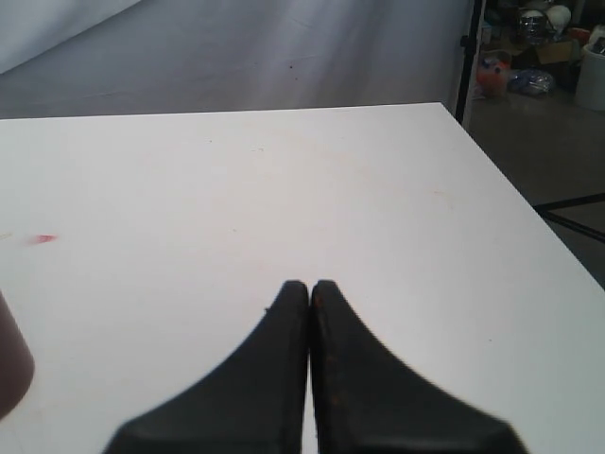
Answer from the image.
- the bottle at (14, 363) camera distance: 12.5 inches
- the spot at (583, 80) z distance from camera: 133.2 inches
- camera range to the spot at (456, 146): 25.1 inches
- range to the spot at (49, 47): 44.0 inches
